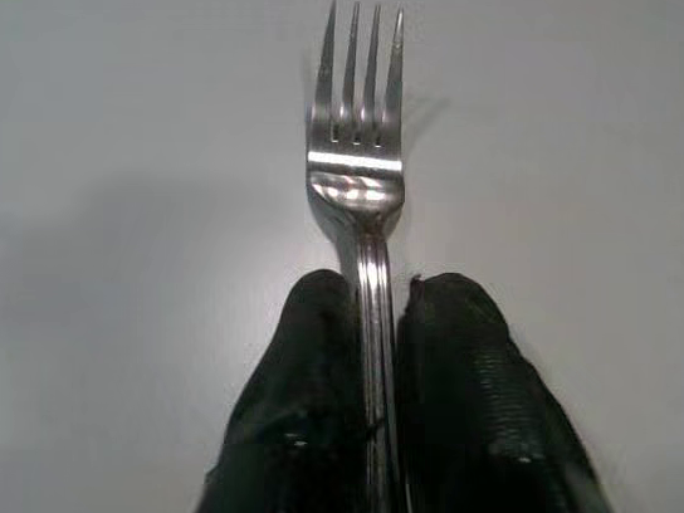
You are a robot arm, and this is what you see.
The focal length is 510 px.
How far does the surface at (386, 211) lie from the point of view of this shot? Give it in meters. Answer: It's about 0.117m away.
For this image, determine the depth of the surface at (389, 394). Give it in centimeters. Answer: Somewhere near 8.6cm.
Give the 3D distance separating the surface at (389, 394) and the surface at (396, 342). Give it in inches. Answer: Just about 0.4in.
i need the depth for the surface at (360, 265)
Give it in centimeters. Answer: About 10.5cm from the camera.
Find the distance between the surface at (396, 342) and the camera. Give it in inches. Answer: I'd estimate 3.7in.
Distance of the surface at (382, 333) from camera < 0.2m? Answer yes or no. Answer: Yes
